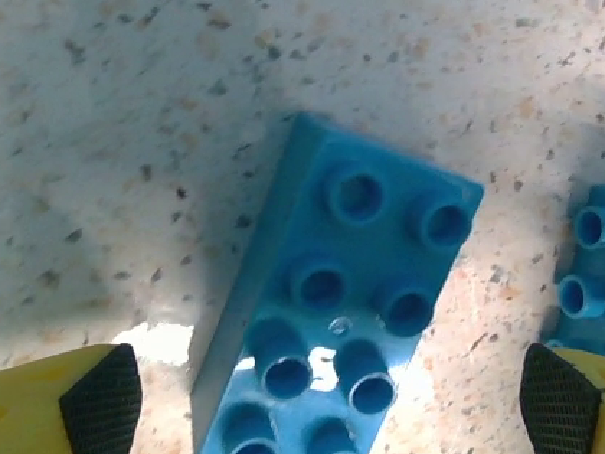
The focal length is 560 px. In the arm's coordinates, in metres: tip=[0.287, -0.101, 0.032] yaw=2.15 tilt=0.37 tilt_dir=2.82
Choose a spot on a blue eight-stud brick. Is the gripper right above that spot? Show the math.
Blue eight-stud brick: at (332, 307)
Spot straight below the gripper: (318, 349)
Offset right in the picture ≈ 0.002 m
Offset up in the picture ≈ 0.009 m
Picture right, in the arm's axes = (cos(yaw), sin(yaw)) = (cos(2.15), sin(2.15)) = (-0.547, 0.837)
Picture up, in the arm's axes = (-sin(yaw), cos(yaw)) = (-0.837, -0.547)
Move = offset right * picture right + offset up * picture up = 0.002 * (-0.547, 0.837) + 0.009 * (-0.837, -0.547) = (-0.009, -0.003) m
Goal = tip + move = (0.287, -0.101) + (-0.009, -0.003) = (0.278, -0.104) m
Length of the move = sqrt((-0.009)^2 + (-0.003)^2) = 0.009 m
Lined up (within 0.02 m)? 0.009 < 0.02, so yes
